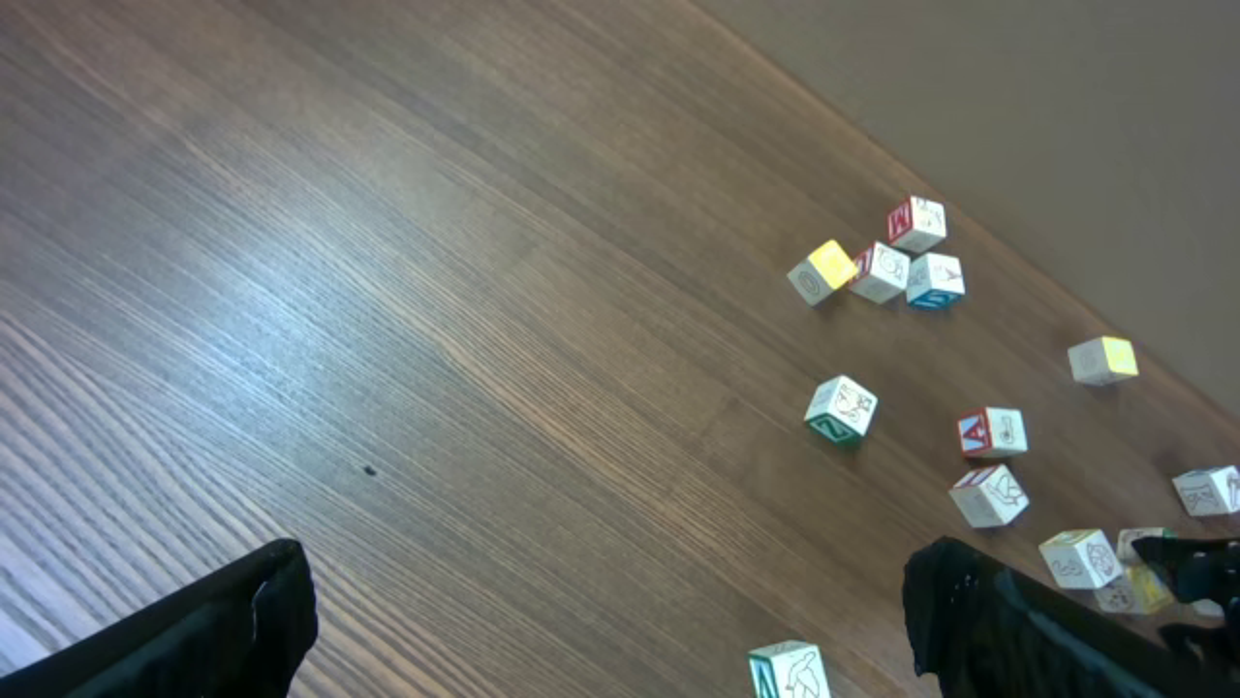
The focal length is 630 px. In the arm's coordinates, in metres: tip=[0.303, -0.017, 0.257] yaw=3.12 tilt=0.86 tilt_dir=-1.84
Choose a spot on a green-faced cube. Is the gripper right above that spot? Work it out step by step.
Green-faced cube: at (845, 404)
Where the gripper would land: (478, 589)
Gap right in the picture ≈ 0.221 m
Gap up in the picture ≈ 0.113 m
Picture right, in the arm's axes = (cos(yaw), sin(yaw)) = (cos(3.12), sin(3.12)) = (-1.000, 0.022)
Picture up, in the arm's axes = (-sin(yaw), cos(yaw)) = (-0.022, -1.000)
Move = gap right × picture right + gap up × picture up = 0.221 × (-1.000, 0.022) + 0.113 × (-0.022, -1.000) = (-0.223, -0.108) m
Goal = tip + move = (0.303, -0.017) + (-0.223, -0.108) = (0.080, -0.125) m
Distance to move = √((-0.223)² + (-0.108)²) = 0.248 m
Lined up (within 0.02 m)? 0.248 ≥ 0.02, so no
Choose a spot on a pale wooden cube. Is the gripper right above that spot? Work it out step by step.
Pale wooden cube: at (785, 666)
Where the gripper would land: (478, 589)
Gap right in the picture ≈ 0.163 m
Gap up in the picture ≈ -0.038 m
Picture right, in the arm's axes = (cos(yaw), sin(yaw)) = (cos(3.12), sin(3.12)) = (-1.000, 0.022)
Picture up, in the arm's axes = (-sin(yaw), cos(yaw)) = (-0.022, -1.000)
Move = gap right × picture right + gap up × picture up = 0.163 × (-1.000, 0.022) + (-0.038) × (-0.022, -1.000) = (-0.162, 0.042) m
Goal = tip + move = (0.303, -0.017) + (-0.162, 0.042) = (0.141, 0.025) m
Distance to move = √((-0.162)² + 0.042²) = 0.167 m
Lined up (within 0.02 m)? 0.167 ≥ 0.02, so no
